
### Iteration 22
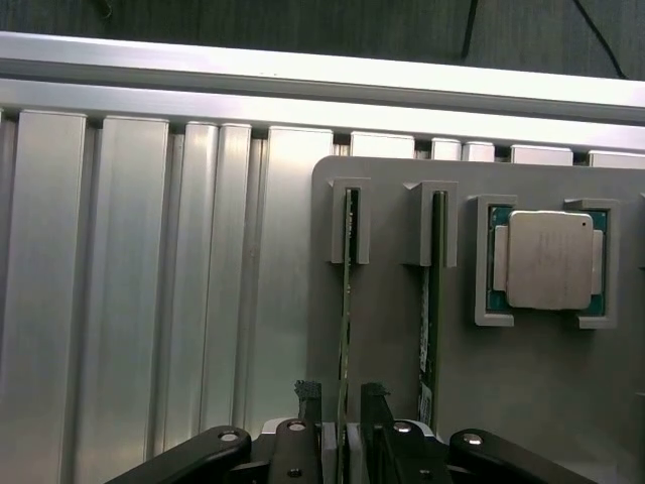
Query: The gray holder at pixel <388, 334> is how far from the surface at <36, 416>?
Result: ~16.8 centimetres
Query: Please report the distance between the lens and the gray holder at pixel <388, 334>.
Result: ~18.3 centimetres
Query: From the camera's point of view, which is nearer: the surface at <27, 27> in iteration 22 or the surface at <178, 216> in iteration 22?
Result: the surface at <178, 216> in iteration 22

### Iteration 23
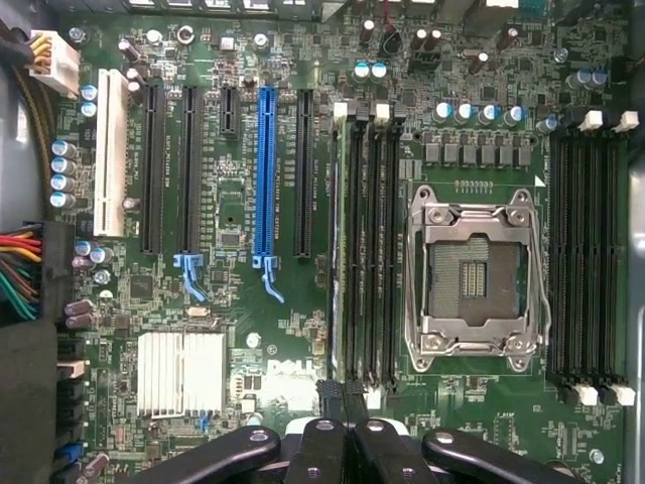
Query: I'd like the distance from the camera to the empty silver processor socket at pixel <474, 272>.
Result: ~21.9 centimetres

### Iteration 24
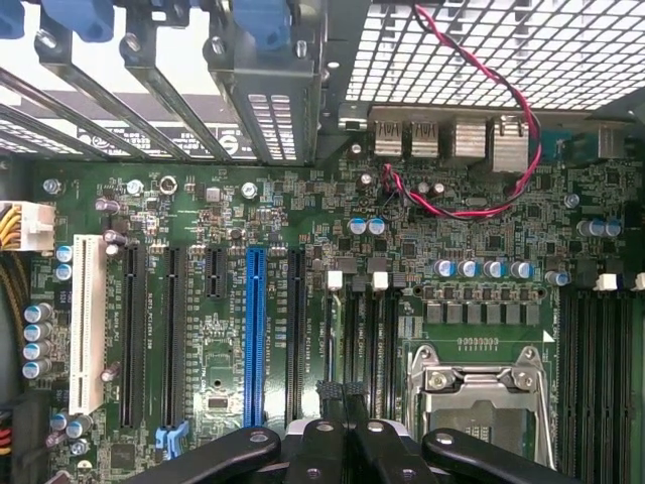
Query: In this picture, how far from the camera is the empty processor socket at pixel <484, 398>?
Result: ~20.0 centimetres
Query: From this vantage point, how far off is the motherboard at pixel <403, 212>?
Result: ~20.7 centimetres
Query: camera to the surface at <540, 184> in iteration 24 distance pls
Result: ~21.0 centimetres
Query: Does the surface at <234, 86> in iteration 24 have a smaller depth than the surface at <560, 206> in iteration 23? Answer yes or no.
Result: yes
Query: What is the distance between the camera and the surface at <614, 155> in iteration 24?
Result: ~18.7 centimetres
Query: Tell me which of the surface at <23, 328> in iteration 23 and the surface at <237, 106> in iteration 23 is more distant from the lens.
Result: the surface at <237, 106> in iteration 23
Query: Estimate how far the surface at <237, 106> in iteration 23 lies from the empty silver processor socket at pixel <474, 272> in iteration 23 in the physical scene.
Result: ~15.8 centimetres
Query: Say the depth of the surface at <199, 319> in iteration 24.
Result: ~20.3 centimetres
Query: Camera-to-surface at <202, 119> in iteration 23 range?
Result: ~21.7 centimetres
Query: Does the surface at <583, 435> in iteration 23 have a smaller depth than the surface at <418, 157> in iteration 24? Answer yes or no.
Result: no
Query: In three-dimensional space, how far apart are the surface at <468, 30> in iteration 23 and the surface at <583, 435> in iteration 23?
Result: ~23.8 centimetres
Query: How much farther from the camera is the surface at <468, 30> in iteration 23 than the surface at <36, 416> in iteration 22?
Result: 3.8 centimetres
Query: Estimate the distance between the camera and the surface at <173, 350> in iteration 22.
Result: ~18.6 centimetres
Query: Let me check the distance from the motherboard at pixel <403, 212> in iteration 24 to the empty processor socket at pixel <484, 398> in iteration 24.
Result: ~10.3 centimetres
